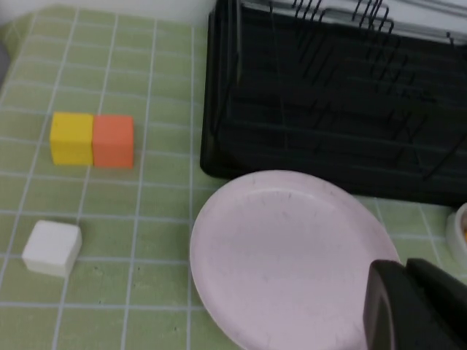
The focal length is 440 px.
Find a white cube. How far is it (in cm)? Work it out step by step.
Pixel: (51, 249)
Edges: (46, 274), (57, 222)
Size in pixels = sqrt((57 - 46)^2 + (274 - 222)^2) = 53 px
Actual size: about 4.2 cm
Distance = focal length * actual size / size in pixels = 440 * 4.2 / 53 = 34.9 cm
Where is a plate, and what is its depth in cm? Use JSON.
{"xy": [284, 255], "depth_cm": 40.7}
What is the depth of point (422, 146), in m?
0.51
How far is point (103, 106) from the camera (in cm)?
48.5
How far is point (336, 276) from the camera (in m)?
0.40
